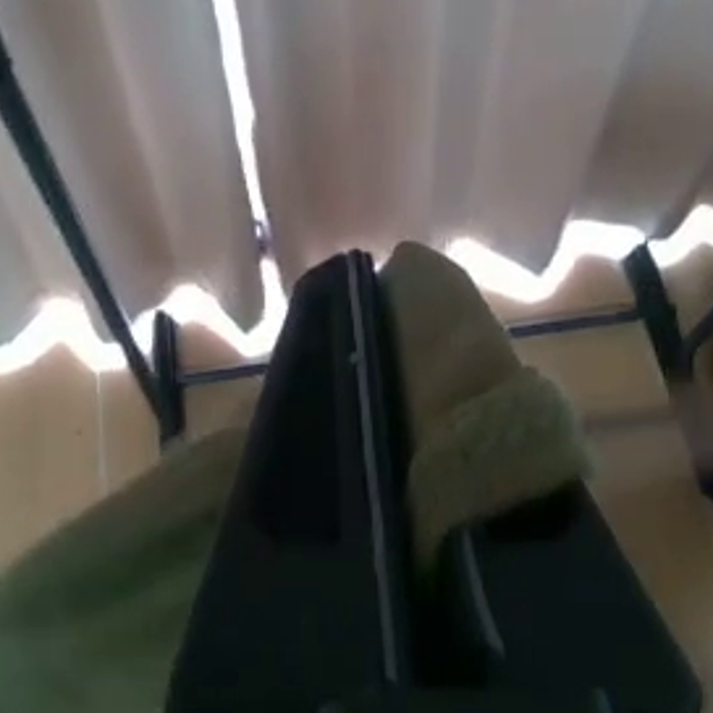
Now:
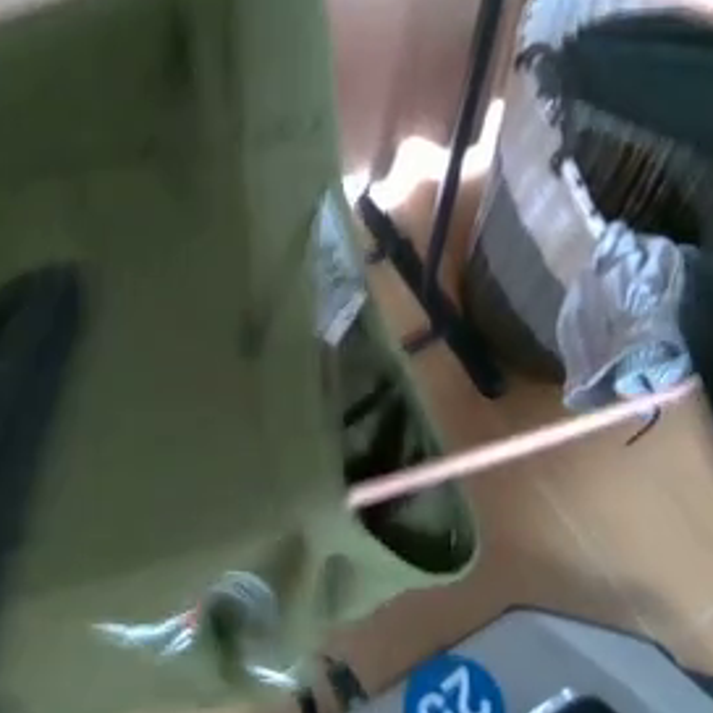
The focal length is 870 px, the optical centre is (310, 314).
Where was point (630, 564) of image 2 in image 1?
out of view
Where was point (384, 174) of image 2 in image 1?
[670, 231]
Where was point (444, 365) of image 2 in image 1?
[670, 453]
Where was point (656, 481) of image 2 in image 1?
out of view
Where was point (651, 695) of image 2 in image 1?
out of view
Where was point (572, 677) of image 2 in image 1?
out of view
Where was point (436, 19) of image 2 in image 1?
out of view
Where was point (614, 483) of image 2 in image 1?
out of view
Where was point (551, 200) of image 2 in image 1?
out of view
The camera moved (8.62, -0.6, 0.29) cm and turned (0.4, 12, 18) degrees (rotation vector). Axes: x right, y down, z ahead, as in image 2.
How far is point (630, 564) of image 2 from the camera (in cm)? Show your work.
Match in image 1: out of view, so can't triangulate
Depth ~ 115.4 cm
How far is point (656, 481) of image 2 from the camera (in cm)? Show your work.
Match in image 1: out of view, so can't triangulate
Depth ~ 120.6 cm
